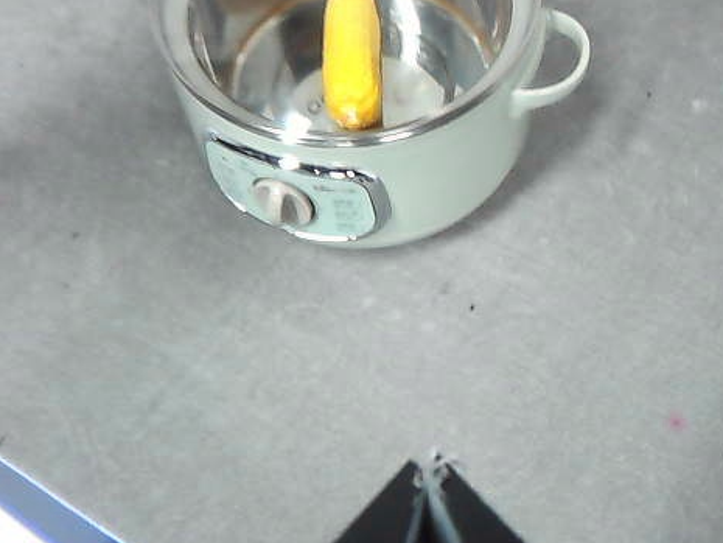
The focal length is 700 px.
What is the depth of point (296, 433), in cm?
46.6
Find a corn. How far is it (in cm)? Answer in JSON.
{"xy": [353, 87], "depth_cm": 46.6}
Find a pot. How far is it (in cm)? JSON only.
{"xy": [237, 31], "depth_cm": 49.0}
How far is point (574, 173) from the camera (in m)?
0.536
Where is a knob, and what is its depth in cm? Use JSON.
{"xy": [285, 204], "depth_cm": 42.7}
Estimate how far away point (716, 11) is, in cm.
59.2
